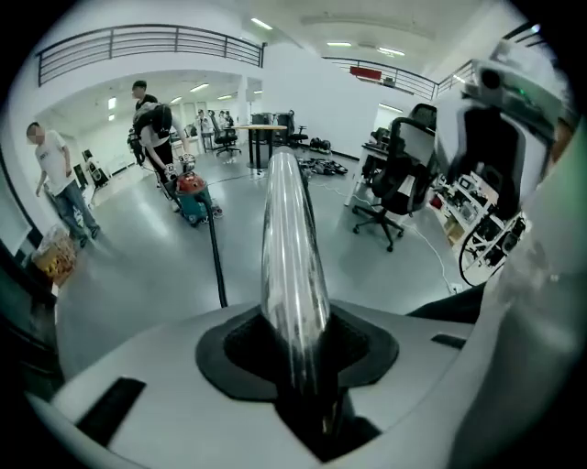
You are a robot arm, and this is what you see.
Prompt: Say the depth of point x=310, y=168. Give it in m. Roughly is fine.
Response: 2.5 metres

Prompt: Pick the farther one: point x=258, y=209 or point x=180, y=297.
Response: Point x=258, y=209

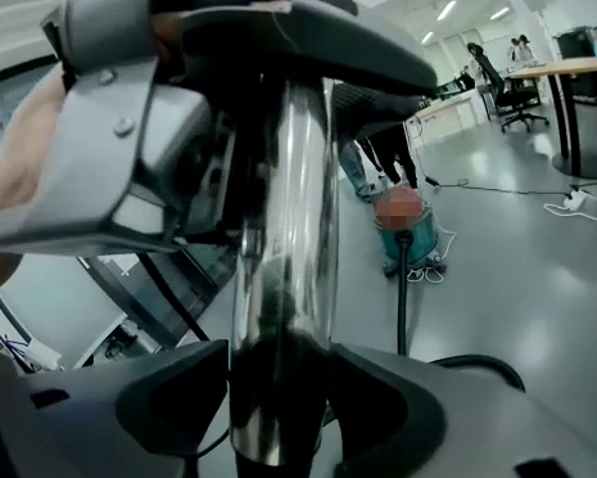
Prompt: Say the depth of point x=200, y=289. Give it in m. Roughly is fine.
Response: 2.2 metres

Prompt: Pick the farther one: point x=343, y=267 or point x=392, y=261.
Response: Point x=343, y=267

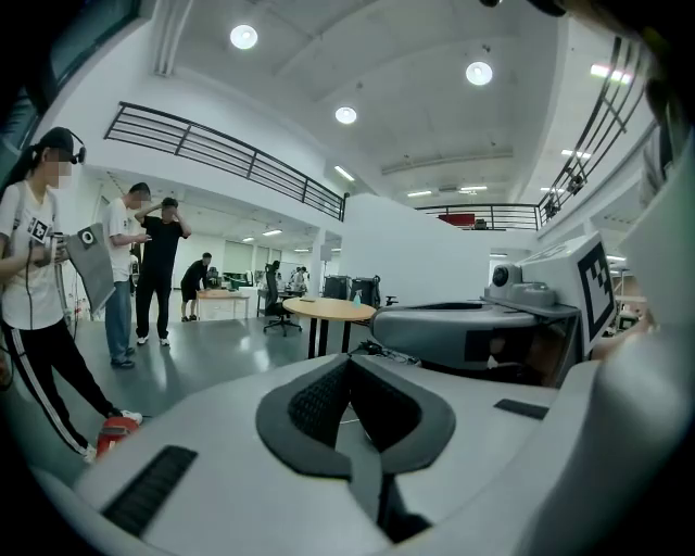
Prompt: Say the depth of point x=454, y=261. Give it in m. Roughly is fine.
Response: 3.3 metres

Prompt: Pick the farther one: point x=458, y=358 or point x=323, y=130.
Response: Point x=323, y=130

